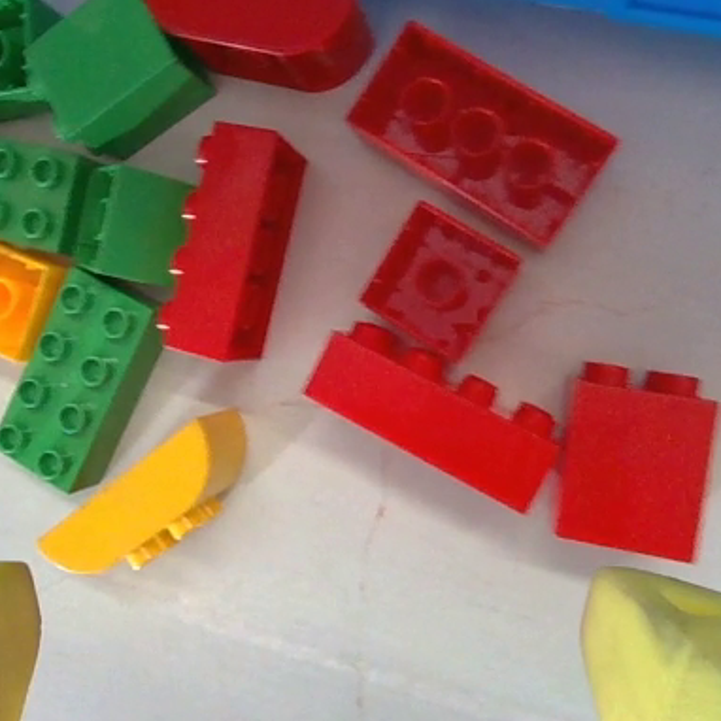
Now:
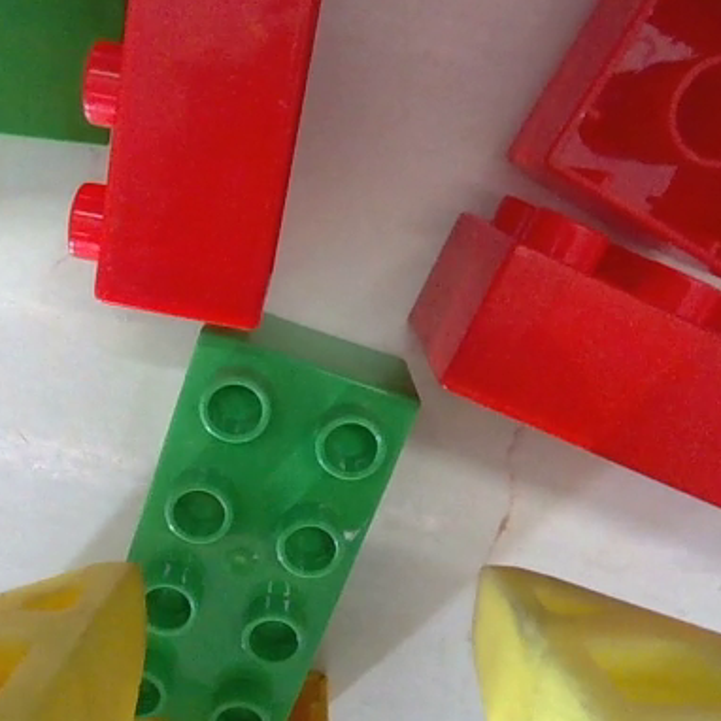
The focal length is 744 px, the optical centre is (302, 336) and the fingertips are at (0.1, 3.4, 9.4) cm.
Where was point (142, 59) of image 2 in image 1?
[193, 251]
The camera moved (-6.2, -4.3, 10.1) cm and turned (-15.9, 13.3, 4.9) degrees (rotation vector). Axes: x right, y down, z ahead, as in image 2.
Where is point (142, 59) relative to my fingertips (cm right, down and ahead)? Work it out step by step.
In image 1: (193, 251)
Lens distortion: small
Without the rotation = (193, 251) rotated by (15.9, -13.3, -4.9) degrees = (-28, 34)
Parallax in x = -28 − 142 = -170 px
Pixels from centre = -28 − 302 = -330 px
Depth = (focal length × move right − pixels from centre × move ahead) ÷ parallax = (744 × (-6.2) − (-330) × 10.1) ÷ (-170) = (-4612.8 − (-3333)) ÷ (-170) = -1279.8 ÷ (-170) = 7.5 cm
Right of the camera = (x − centre x) × depth ÷ focal length = (142 − 302) × 7.5 ÷ 744 = -1.6 cm
Down from the camera = (y − centre y) × depth ÷ focal length = (59 − 336) × 7.5 ÷ 744 = -2.8 cm
Offset = (right, down, depth) − fingertips = (-1.6, -2.8, 7.5) − (0.1, 3.4, 9.4) = (-1.7, -6.2, -1.9) cm
Is that point where the fingertips would close? no
